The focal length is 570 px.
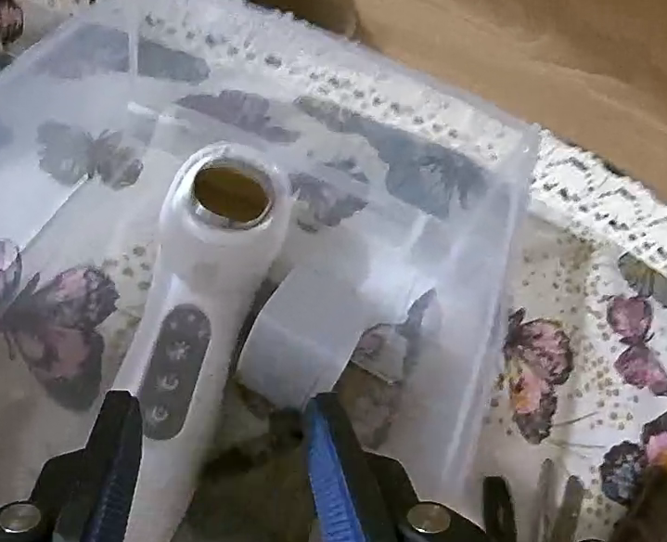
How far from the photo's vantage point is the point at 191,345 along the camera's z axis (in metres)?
0.17

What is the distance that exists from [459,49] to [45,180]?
0.25 metres

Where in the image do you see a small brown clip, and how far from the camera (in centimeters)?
(651,510), 19.2 centimeters

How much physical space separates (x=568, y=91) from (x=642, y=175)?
0.261 ft

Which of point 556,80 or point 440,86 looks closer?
point 440,86

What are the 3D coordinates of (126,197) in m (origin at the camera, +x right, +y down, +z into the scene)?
(-0.082, -0.030, 0.218)

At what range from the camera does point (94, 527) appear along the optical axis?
7.0 centimetres

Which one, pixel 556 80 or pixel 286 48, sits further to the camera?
pixel 556 80

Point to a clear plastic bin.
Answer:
[454,338]

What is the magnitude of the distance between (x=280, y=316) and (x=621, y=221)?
0.21 meters

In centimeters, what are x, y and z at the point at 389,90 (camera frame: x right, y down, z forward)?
(2.1, -6.2, 19.2)

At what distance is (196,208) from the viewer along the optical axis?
0.18 metres

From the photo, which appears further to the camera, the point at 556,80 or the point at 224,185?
the point at 556,80

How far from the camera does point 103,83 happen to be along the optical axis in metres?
0.25

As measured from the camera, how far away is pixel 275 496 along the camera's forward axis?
6.62 inches

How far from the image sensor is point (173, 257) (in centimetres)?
17.2

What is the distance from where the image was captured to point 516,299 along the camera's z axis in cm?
24.0

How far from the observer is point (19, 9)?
249mm

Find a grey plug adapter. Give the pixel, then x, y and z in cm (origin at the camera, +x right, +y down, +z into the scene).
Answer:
(299, 334), at (-0.9, 1.8, 15.9)

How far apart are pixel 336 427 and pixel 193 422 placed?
0.215ft
